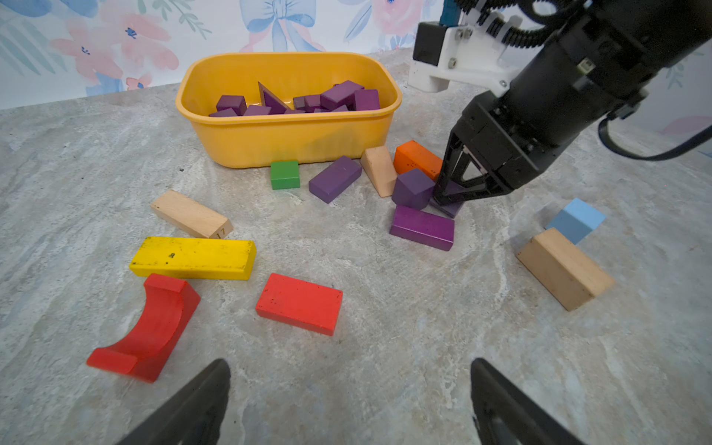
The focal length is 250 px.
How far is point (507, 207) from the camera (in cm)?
28.5
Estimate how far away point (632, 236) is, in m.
0.27
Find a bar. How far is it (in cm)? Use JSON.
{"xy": [334, 178], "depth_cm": 27.3}
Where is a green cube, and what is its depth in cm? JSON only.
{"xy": [284, 175], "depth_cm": 27.2}
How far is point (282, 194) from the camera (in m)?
0.27
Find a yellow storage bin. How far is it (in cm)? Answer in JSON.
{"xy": [293, 134], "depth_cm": 26.4}
